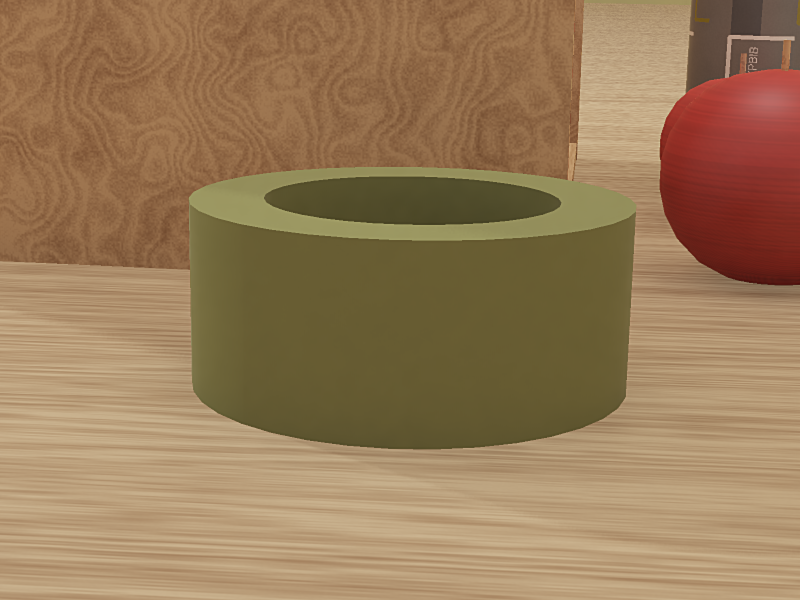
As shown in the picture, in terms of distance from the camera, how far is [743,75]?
0.485 meters

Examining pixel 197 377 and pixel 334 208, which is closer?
pixel 197 377

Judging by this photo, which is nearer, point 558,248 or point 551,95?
point 558,248

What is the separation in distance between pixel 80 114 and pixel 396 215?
14.8 centimetres

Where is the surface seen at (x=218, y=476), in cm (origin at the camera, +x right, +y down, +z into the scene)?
(-3.9, 3.8, 30.5)

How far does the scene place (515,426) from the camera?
1.078 ft

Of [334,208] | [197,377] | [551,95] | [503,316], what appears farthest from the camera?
[551,95]

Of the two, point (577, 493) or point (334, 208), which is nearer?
point (577, 493)

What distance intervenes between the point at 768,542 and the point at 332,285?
0.108m

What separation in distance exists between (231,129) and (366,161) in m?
0.048

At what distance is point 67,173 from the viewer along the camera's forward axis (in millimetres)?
504

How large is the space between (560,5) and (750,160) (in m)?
0.079

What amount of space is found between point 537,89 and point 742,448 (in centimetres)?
18.2

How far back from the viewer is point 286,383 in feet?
1.079

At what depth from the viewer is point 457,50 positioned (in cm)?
47.6

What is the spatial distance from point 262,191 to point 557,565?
0.493 ft

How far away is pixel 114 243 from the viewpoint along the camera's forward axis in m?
0.507

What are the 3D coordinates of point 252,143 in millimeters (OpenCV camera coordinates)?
(-51, -54, 492)

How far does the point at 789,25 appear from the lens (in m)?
0.650

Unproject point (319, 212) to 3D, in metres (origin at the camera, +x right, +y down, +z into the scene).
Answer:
(-0.022, -0.024, 0.398)

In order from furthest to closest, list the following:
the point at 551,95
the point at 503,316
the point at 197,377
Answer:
the point at 551,95
the point at 197,377
the point at 503,316

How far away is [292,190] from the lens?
388mm

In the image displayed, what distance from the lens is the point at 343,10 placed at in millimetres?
478
